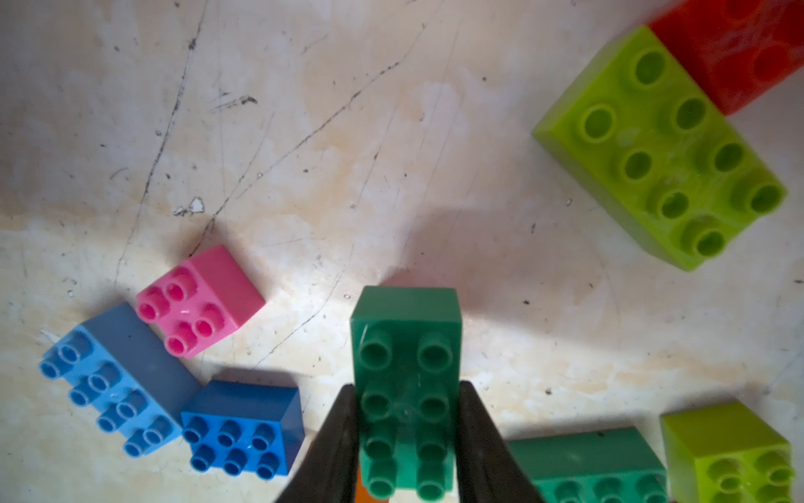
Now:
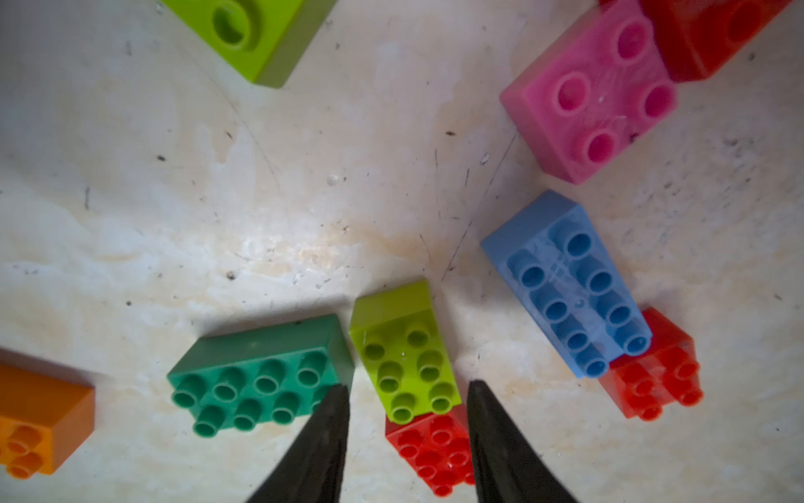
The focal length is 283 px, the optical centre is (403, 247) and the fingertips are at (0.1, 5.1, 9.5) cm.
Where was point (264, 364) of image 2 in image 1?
[601, 481]
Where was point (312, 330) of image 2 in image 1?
[623, 445]
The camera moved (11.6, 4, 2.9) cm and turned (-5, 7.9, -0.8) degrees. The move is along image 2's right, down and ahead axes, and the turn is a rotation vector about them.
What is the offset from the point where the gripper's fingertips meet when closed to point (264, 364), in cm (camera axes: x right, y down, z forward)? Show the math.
Match in image 1: (601, 481)
Lens distortion: small
With the camera's turn undone = (601, 481) rotated by (5, -7.9, 0.8) degrees = (535, 429)
Disparity in x = 535 - 264 = 271 px
Pixels from centre = 535 - 403 = 132 px
Depth = (focal length * move right - pixels from centre * move ahead) / disparity = (283 * 11.6 - 132 * 2.9) / 271 = (3282.8 - 382.8) / 271 = 2900 / 271 = 10.7 cm
Right of the camera: about -5.3 cm
Down from the camera: about 4.1 cm
Offset = (right, down, depth) - fingertips = (-5.3, 4.1, 10.7) - (0.1, 5.1, 9.5) = (-5.4, -1.0, 1.2) cm
Between the fingers? no
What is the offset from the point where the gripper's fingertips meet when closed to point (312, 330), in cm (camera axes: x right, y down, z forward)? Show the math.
Match in image 1: (623, 445)
Lens distortion: small
With the camera's turn undone = (623, 445) rotated by (5, -7.9, 0.8) degrees = (555, 398)
Disparity in x = 555 - 312 = 243 px
Pixels from centre = 555 - 403 = 152 px
Depth = (focal length * move right - pixels from centre * move ahead) / disparity = (283 * 11.6 - 152 * 2.9) / 243 = (3282.8 - 440.8) / 243 = 2842 / 243 = 11.7 cm
Right of the camera: about -3.8 cm
Down from the camera: about 3.2 cm
Offset = (right, down, depth) - fingertips = (-3.8, 3.2, 11.7) - (0.1, 5.1, 9.5) = (-3.9, -1.9, 2.2) cm
Between the fingers? no
